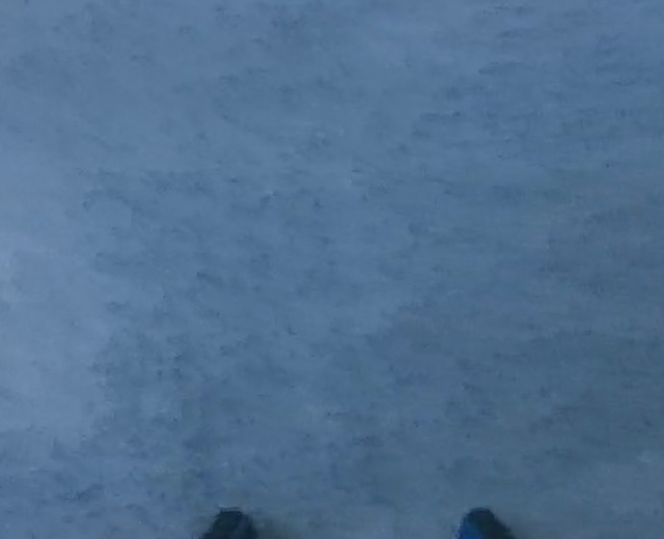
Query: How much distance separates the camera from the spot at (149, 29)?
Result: 176 millimeters
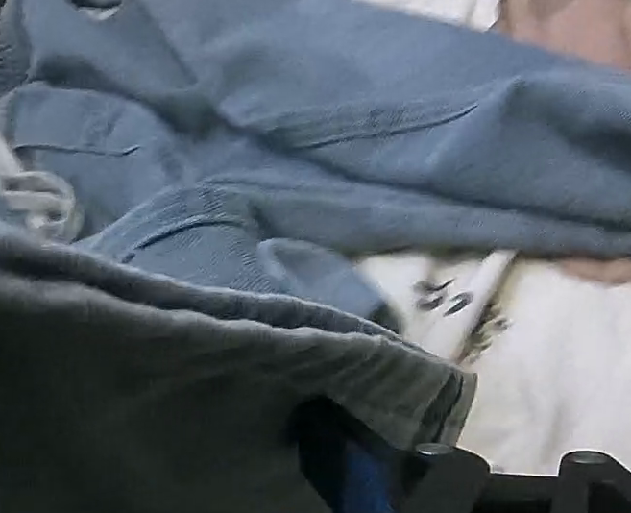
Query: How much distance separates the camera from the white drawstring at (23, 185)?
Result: 455 millimeters
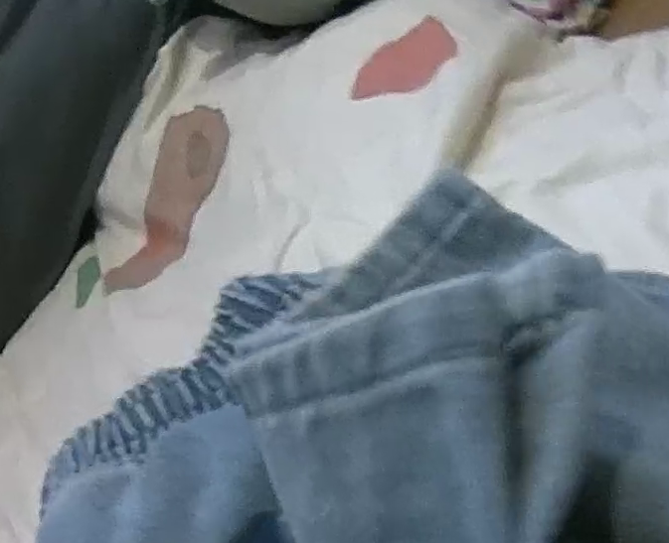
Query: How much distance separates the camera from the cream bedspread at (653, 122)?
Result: 348 millimeters
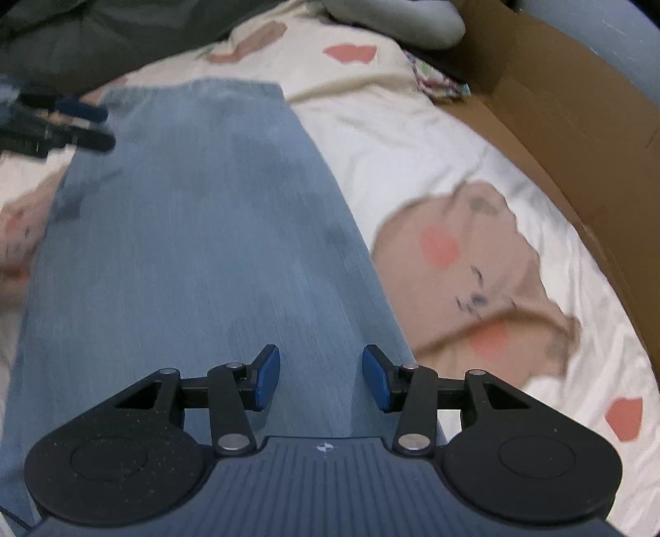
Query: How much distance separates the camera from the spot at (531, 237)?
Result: 257 millimeters
